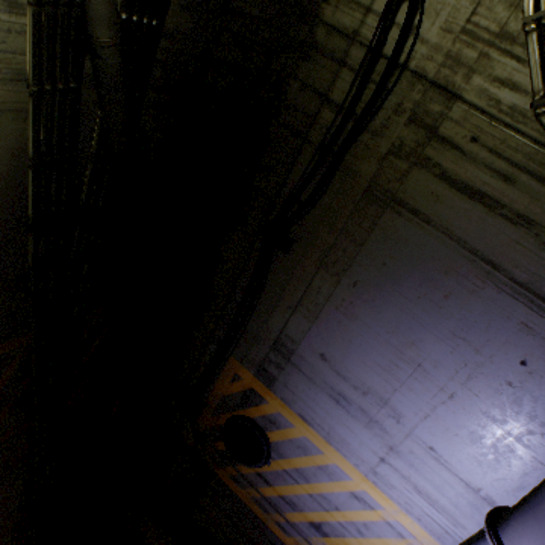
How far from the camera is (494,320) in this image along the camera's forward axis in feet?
15.3

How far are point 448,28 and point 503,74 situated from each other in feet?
1.97

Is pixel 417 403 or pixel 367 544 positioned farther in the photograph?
pixel 367 544

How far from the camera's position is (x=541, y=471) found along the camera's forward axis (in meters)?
4.71

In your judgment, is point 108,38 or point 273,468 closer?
point 108,38

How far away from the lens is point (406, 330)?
5.13 meters

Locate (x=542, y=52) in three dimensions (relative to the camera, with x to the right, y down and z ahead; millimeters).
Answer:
(2005, -1613, 4033)

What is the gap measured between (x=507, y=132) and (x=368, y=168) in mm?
1207

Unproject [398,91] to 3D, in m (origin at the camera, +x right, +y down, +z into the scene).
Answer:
(1.11, -1.59, 4.68)

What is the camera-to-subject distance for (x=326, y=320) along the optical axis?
562 cm

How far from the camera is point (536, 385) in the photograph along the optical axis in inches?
180

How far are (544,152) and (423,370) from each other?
2.26 meters

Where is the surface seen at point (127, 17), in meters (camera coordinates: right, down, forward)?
(-1.15, -1.96, 3.95)

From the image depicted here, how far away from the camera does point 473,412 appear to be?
494 cm

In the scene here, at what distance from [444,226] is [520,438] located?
2.18 m

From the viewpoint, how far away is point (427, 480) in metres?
5.38

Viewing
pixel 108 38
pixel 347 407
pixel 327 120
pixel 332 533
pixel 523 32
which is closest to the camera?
pixel 108 38

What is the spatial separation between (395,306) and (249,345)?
2085 mm

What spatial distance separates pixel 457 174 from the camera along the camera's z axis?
457 centimetres

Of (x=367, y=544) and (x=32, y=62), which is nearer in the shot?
(x=32, y=62)

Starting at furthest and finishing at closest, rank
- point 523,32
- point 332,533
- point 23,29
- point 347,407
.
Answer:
point 332,533
point 347,407
point 523,32
point 23,29

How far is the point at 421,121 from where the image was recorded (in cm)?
463

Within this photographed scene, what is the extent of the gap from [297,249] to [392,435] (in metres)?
2.39
